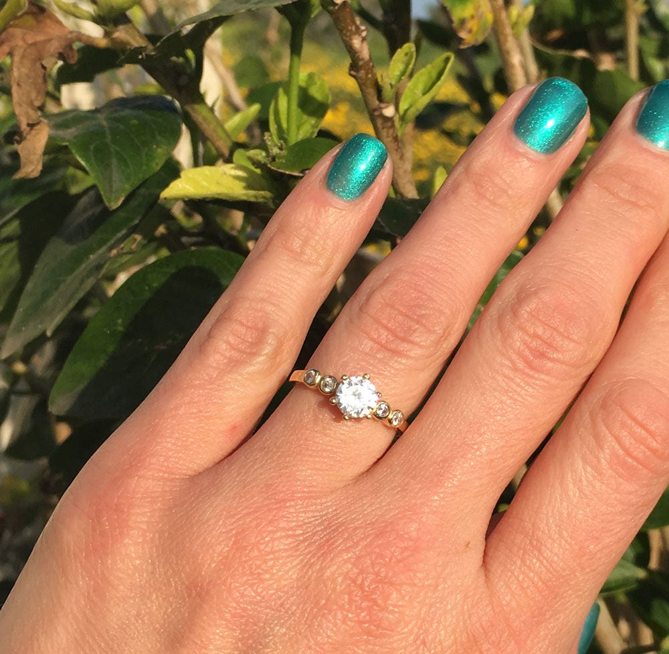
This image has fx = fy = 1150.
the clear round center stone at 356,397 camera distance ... 7.3 inches
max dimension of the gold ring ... 0.8 inches
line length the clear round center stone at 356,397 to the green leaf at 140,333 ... 1.9 inches
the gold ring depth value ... 7.3 inches
